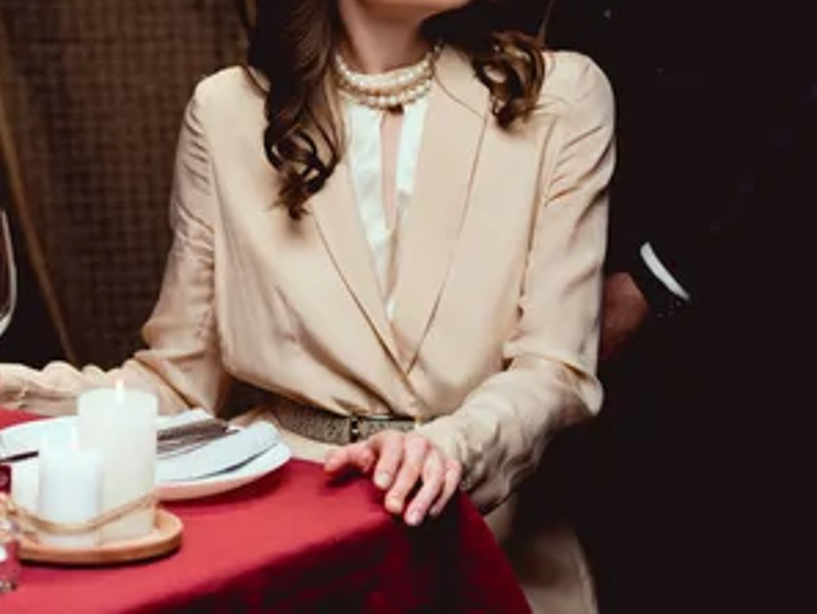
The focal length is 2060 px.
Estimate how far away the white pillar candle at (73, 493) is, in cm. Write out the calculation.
Opposite edges: (72, 423), (71, 548)
Real size ≈ 9.9 cm
Apparent size = √((72 − 71)² + (548 − 423)²) = 125 px
Distance = focal length × real size / apparent size = 2060 × 9.9 / 125 = 163.2 cm
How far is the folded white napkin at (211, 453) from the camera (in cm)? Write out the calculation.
Opposite edges: (156, 480), (280, 432)
Real size ≈ 12.1 cm
Apparent size = √((280 − 156)² + (480 − 432)²) = 133 px
Distance = focal length × real size / apparent size = 2060 × 12.1 / 133 = 187.4 cm
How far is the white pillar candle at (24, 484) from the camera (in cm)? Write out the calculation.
Opposite edges: (25, 459), (23, 512)
Real size ≈ 4.4 cm
Apparent size = √((25 − 23)² + (512 − 459)²) = 53 px
Distance = focal length × real size / apparent size = 2060 × 4.4 / 53 = 171.0 cm
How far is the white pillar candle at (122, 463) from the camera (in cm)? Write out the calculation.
Opposite edges: (118, 383), (116, 542)
Real size ≈ 12.8 cm
Apparent size = √((118 − 116)² + (542 − 383)²) = 159 px
Distance = focal length × real size / apparent size = 2060 × 12.8 / 159 = 165.8 cm
